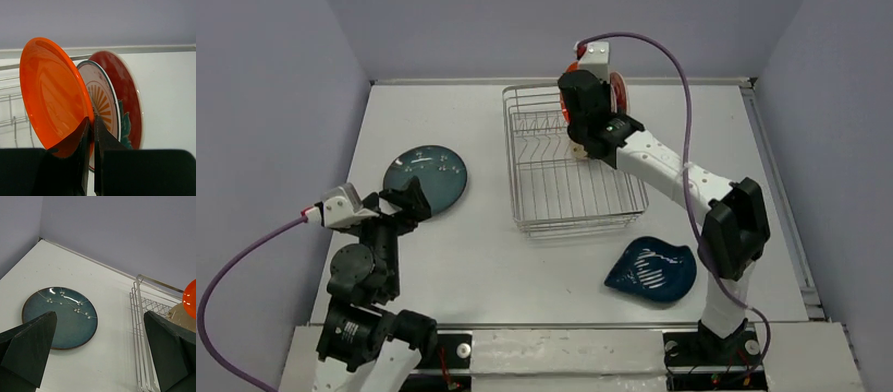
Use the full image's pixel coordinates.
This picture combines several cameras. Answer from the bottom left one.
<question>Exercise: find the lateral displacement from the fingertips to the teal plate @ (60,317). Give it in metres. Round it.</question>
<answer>Left: 0.13 m</answer>
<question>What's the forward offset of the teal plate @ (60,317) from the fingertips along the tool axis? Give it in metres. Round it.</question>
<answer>0.16 m</answer>
